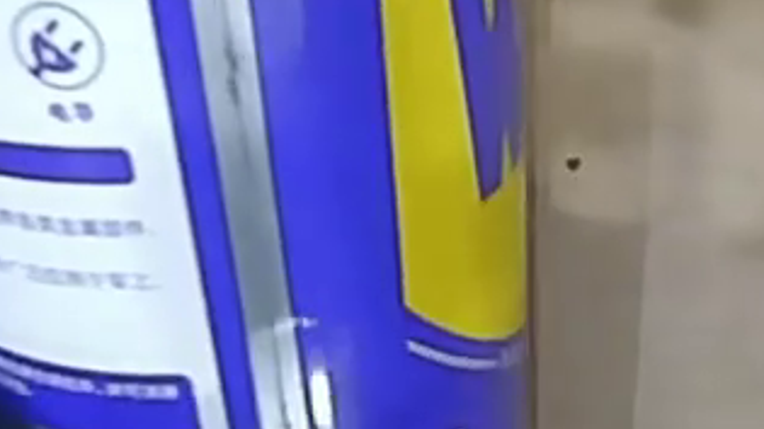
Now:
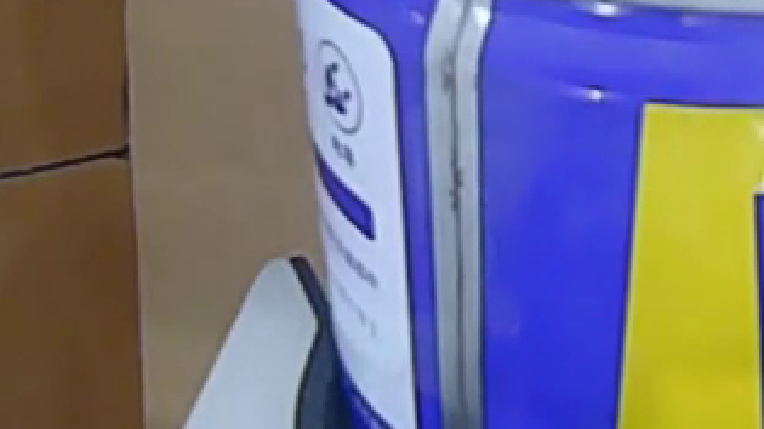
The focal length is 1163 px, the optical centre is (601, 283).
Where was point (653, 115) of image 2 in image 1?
moved
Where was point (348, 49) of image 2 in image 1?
moved
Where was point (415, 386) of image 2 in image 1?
moved
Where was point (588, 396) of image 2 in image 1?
moved
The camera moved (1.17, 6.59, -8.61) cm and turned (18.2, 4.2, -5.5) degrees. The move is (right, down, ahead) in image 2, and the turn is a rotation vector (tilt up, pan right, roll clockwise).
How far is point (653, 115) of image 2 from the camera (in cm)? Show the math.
Match in image 1: it moved, so can't triangulate
Depth ~ 7.0 cm
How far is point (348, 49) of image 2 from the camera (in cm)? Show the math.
Match in image 1: it moved, so can't triangulate
Depth ~ 7.7 cm
